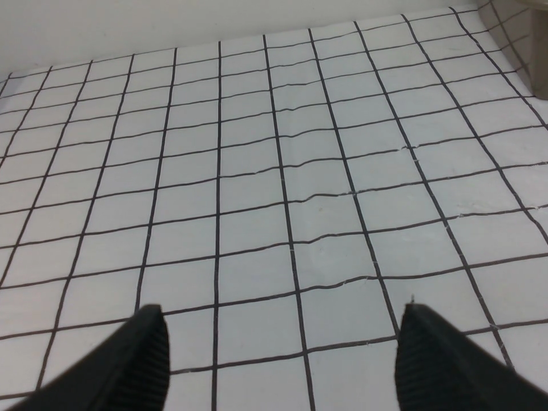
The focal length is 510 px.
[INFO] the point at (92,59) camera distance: 580 millimetres
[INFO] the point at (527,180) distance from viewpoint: 339 millimetres
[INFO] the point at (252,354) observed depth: 271 millimetres
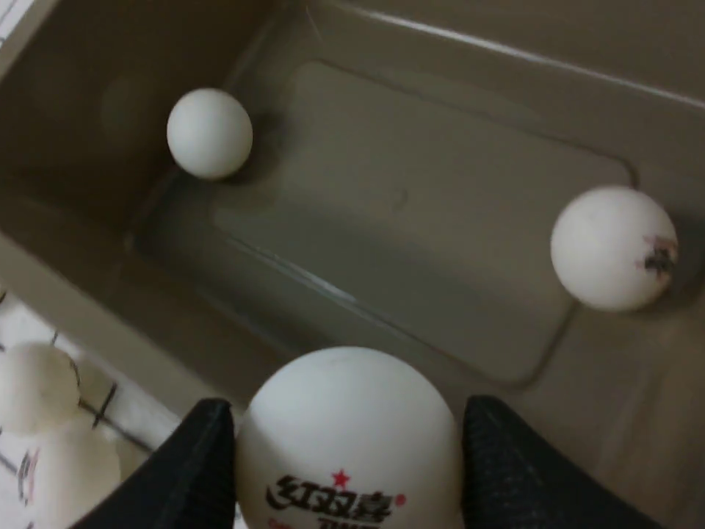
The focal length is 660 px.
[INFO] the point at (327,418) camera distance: 105 millimetres
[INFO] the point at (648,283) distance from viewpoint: 220 millimetres
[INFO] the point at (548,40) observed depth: 296 millimetres
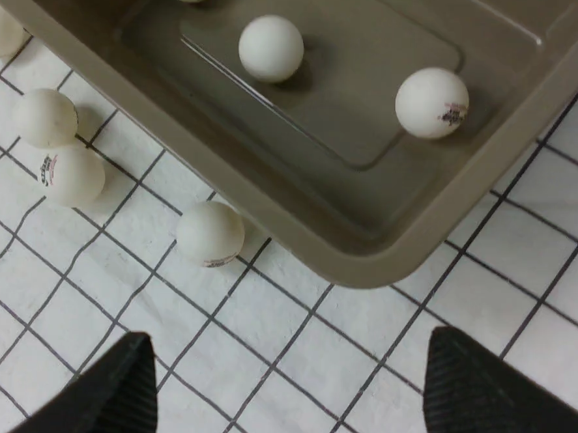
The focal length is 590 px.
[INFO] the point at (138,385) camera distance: 104 millimetres
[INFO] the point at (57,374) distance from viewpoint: 365 millimetres
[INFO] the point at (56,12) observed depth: 333 millimetres
